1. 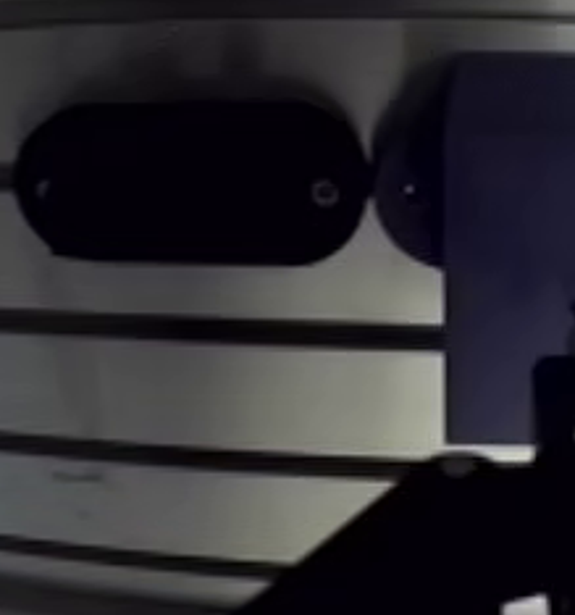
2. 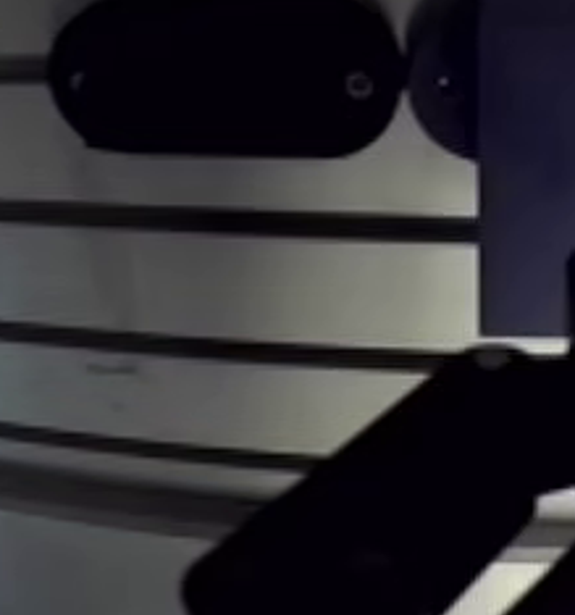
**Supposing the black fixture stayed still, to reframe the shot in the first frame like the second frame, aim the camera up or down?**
down

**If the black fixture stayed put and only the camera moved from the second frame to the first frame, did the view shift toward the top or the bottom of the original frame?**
the top

